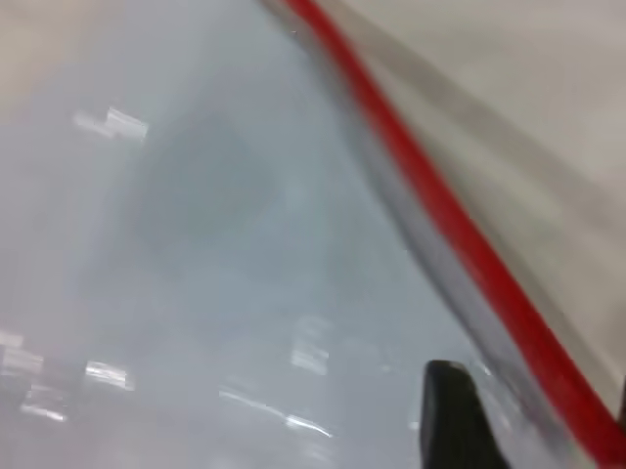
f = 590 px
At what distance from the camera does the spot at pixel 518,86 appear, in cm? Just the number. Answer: 19.9
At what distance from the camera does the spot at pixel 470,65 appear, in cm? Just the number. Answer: 20.7
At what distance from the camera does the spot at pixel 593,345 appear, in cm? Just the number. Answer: 17.8
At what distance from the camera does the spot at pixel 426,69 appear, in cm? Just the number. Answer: 21.2
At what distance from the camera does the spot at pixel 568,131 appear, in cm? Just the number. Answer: 19.0
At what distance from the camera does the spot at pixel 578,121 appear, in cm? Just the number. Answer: 18.9
